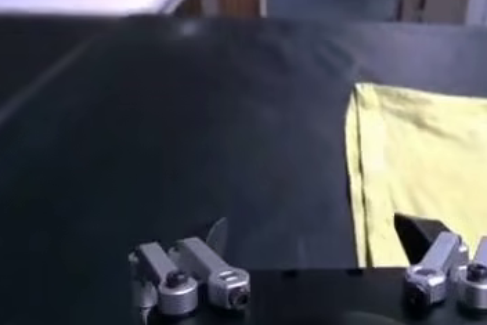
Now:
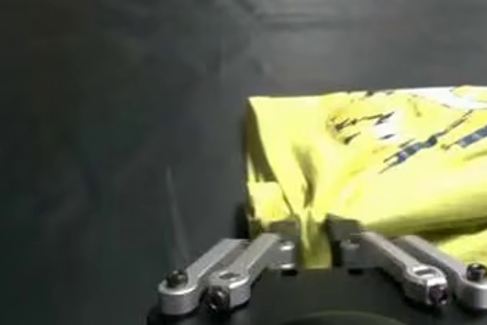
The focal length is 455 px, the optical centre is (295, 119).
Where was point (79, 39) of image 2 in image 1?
[220, 115]
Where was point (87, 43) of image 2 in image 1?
[227, 120]
